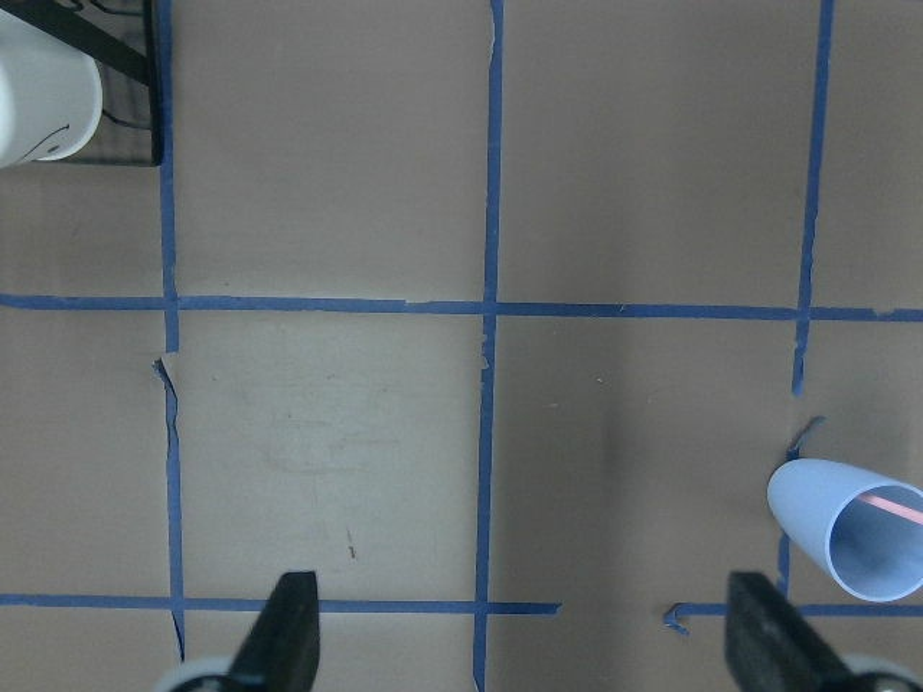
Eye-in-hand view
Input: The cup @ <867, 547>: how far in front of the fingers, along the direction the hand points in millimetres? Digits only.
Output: 309
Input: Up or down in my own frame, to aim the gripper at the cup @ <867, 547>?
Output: down
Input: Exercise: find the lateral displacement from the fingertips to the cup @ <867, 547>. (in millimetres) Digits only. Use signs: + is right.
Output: 274
